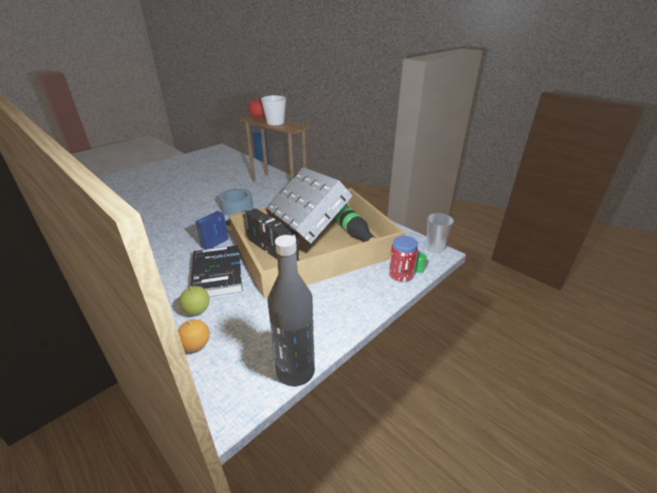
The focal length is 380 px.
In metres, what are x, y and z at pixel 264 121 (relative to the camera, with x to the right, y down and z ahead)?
(-0.220, -0.433, 1.301)

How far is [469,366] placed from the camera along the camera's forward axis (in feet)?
6.133

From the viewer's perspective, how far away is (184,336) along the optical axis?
735 millimetres

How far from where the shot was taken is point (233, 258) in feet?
3.263

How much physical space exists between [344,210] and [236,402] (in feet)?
2.071

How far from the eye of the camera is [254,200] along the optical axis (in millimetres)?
1316

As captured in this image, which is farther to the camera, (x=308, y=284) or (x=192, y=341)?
(x=308, y=284)

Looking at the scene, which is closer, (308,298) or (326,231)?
(308,298)

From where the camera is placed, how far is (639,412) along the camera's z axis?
5.468 feet

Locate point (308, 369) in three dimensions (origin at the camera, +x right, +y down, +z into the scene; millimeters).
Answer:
(-37, 225, 688)

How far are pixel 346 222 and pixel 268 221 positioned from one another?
234 mm

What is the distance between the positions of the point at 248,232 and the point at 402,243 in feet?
1.456

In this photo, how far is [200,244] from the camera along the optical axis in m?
1.066

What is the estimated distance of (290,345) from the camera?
2.084 ft

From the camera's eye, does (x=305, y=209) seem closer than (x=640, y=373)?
Yes

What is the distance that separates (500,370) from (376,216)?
1.245 m

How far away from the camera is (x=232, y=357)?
755mm
